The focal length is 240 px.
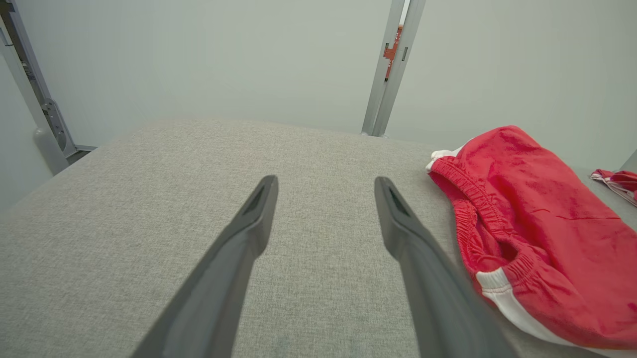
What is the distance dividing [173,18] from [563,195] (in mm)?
840

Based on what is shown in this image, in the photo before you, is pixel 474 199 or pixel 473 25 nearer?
pixel 474 199

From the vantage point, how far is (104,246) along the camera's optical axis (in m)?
0.20

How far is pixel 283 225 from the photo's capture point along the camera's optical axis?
0.24 metres

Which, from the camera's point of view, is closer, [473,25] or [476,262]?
[476,262]

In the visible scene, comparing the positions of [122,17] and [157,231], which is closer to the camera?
[157,231]

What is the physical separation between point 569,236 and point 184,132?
0.50 m

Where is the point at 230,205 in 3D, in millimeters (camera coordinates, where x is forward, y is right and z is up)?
(252, -91, -36)

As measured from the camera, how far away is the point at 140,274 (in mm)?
184

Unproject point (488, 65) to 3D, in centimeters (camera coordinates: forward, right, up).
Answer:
(66.7, 47.8, 29.4)

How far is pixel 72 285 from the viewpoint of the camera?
17.1 cm

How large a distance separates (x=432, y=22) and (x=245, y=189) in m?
0.65

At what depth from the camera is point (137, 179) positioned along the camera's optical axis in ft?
0.90

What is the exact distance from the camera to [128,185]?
0.26 metres

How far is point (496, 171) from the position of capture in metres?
0.29

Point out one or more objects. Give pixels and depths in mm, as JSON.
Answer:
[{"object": "gathered waistband", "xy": [477, 209], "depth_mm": 256}]

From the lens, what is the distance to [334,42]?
0.64 m

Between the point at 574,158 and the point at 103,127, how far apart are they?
5.312 feet
